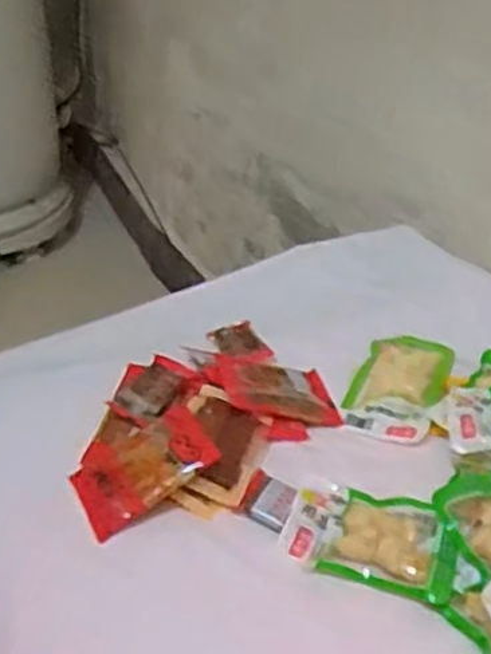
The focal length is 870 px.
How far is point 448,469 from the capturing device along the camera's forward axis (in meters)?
0.708

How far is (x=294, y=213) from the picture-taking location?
4.362 ft

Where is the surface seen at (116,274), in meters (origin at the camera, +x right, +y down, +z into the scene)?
(-0.293, -0.122, 1.979)

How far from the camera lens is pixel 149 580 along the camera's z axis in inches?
24.66

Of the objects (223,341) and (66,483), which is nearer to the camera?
(66,483)

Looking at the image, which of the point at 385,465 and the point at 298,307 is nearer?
the point at 385,465

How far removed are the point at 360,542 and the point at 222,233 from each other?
987mm

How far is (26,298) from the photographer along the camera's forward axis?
1865mm

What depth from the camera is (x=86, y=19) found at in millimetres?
1838

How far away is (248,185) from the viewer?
4.728 ft

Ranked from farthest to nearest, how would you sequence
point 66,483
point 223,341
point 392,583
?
1. point 223,341
2. point 66,483
3. point 392,583

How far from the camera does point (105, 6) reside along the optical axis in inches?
71.32

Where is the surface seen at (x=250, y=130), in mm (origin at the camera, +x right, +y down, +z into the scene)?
(7, -320, 1395)

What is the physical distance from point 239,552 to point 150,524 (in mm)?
69

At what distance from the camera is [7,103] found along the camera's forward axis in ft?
5.758

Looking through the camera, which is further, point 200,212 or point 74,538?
point 200,212

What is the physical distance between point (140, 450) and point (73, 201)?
1336 mm

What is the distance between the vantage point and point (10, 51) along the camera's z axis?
1.724m

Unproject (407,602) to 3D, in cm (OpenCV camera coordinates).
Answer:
(11.2, 18.9, 61.4)

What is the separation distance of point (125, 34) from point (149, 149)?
242 mm

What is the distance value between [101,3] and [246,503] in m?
1.430

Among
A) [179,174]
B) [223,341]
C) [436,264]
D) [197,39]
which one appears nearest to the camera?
[223,341]

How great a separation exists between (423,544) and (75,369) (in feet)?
1.164
